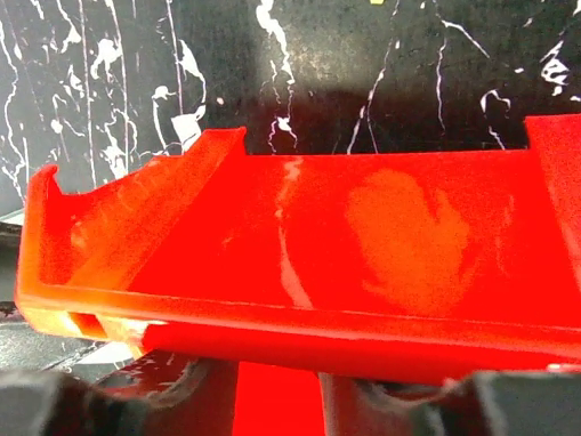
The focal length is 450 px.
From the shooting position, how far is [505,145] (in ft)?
0.471

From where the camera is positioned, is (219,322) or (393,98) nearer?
(219,322)

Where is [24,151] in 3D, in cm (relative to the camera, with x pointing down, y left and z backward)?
(-3.6, 14.4, -24.1)

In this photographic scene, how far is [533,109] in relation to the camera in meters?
0.136

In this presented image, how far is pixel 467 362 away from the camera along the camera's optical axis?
64mm

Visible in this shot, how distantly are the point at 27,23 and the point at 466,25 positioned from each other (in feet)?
0.609

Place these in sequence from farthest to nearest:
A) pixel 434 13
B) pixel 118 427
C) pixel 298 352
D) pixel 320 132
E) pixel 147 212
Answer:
1. pixel 320 132
2. pixel 434 13
3. pixel 147 212
4. pixel 298 352
5. pixel 118 427

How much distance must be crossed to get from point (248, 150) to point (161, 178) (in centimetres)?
5.9

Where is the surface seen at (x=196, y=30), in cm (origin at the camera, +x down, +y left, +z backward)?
(-7.0, 3.5, -17.0)

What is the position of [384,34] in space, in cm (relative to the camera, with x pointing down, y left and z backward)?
(-5.8, -3.0, -14.4)

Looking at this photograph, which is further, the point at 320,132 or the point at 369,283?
the point at 320,132

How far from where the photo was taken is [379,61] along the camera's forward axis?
148mm

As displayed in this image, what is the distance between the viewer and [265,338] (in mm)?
73

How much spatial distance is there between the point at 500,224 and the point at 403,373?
0.143ft

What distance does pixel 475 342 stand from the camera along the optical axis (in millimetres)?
63

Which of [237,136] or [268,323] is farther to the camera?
[237,136]

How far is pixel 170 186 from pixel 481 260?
0.081 metres

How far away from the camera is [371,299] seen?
83 millimetres

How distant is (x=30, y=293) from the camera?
0.298ft

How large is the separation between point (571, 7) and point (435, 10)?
0.115 ft

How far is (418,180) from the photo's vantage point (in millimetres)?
113

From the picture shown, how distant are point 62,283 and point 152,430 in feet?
0.179

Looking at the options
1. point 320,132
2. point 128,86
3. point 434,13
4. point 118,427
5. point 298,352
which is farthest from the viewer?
point 128,86
